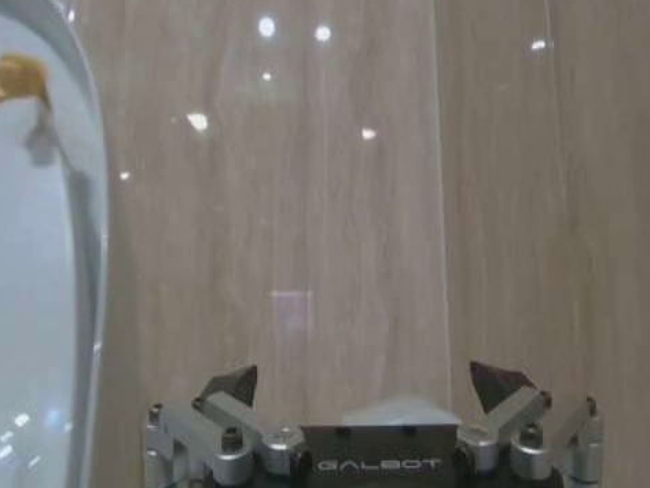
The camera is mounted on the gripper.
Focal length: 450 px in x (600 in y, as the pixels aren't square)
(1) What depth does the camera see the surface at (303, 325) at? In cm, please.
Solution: 44.2
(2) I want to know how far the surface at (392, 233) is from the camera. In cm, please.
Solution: 47.0
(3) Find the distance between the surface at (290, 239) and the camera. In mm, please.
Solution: 460
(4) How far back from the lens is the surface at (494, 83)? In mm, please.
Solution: 410
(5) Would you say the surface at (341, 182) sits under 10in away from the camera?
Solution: no
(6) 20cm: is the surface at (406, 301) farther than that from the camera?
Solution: yes
